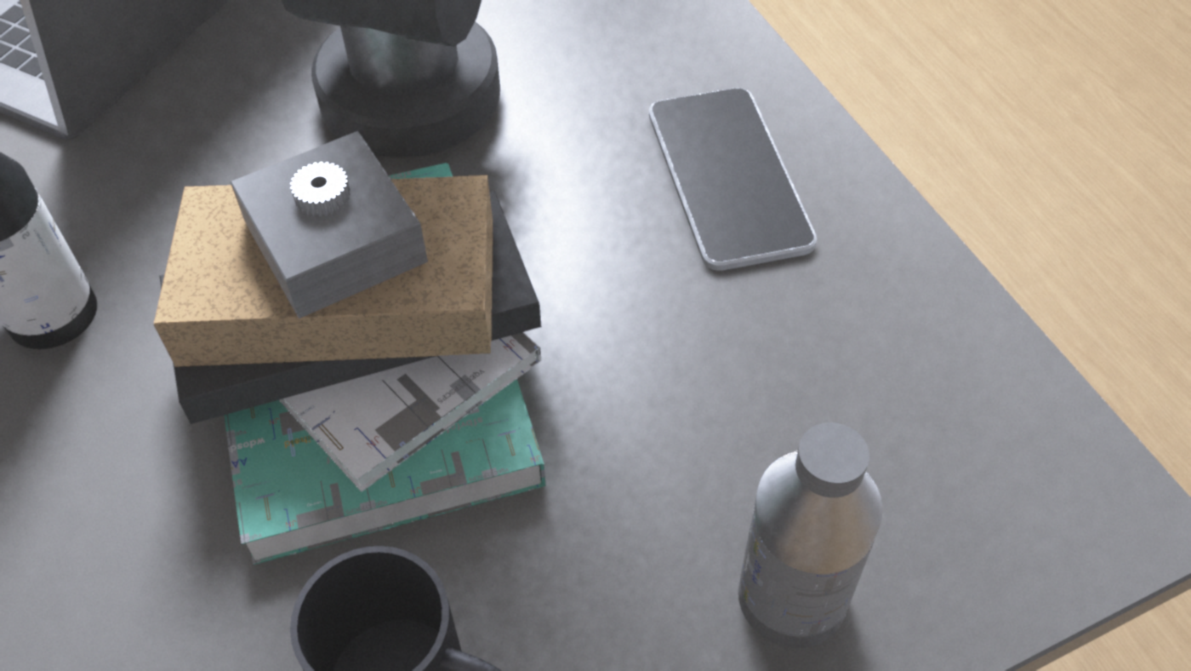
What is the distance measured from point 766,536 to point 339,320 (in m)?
0.244

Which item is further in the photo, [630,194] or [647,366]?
[630,194]

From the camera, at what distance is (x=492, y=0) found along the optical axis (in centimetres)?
92.3

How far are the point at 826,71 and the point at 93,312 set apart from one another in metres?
1.710

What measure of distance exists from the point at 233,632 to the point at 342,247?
8.22 inches

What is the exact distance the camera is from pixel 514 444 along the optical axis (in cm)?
65.2

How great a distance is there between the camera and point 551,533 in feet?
2.126

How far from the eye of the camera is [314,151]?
25.07 inches

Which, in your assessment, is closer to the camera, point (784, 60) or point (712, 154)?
point (712, 154)

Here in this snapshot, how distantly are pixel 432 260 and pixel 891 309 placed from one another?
0.292m

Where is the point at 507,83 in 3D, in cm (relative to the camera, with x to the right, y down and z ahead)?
(-6.4, -18.4, 86.6)

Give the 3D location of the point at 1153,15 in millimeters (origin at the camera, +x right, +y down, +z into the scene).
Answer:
(1079, -617, 2287)

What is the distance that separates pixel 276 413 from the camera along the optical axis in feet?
2.186

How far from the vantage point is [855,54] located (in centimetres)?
223.1

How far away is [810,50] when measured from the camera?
2238 millimetres

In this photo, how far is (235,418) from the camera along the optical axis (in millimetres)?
665

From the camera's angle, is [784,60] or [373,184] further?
[784,60]
